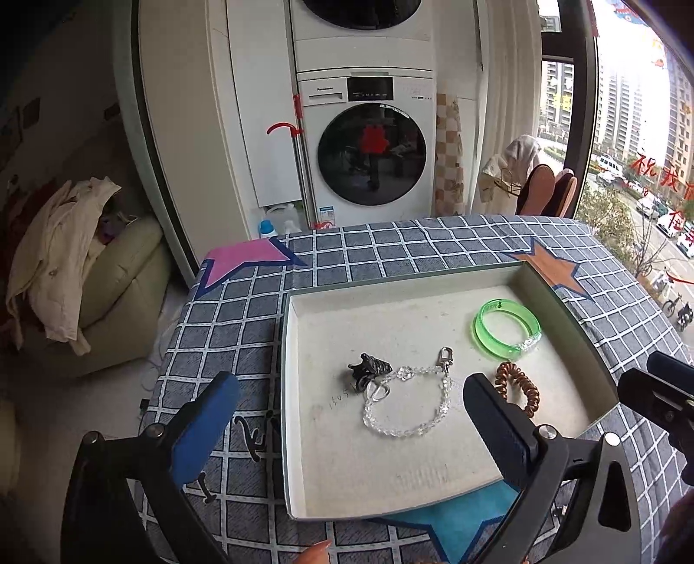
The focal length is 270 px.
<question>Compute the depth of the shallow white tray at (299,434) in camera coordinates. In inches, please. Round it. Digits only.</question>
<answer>8</answer>
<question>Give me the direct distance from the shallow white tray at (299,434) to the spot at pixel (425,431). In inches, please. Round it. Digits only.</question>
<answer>4</answer>
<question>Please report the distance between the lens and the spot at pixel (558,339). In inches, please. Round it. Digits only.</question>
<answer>9</answer>
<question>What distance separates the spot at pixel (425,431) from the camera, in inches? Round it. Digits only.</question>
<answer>7</answer>
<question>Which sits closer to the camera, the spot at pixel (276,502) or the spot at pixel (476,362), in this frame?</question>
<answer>spot at pixel (276,502)</answer>
